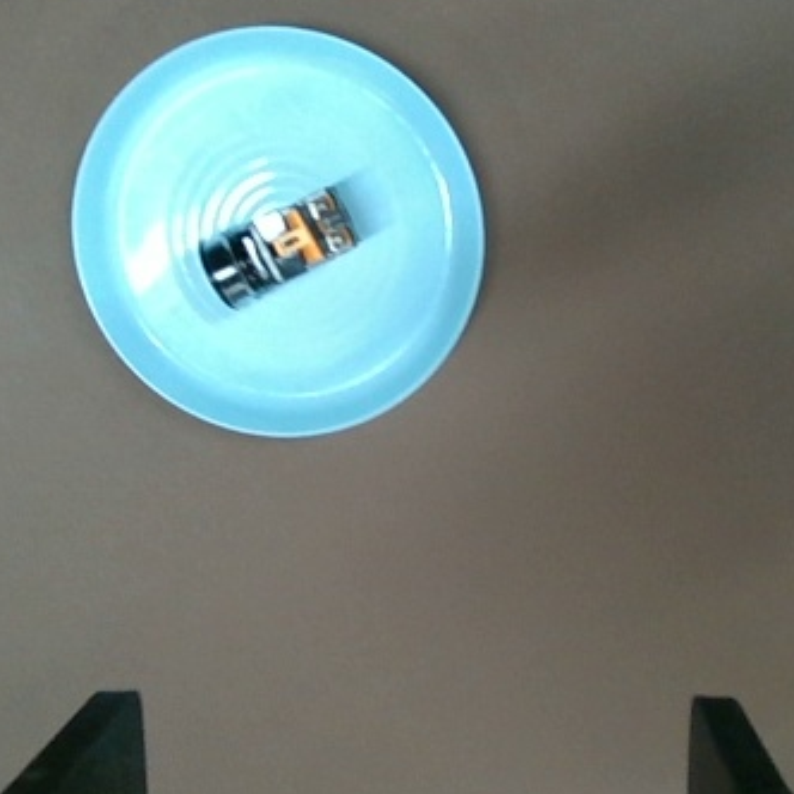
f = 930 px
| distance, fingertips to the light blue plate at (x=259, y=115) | 330mm. |
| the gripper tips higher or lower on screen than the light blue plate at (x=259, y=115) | Lower. |
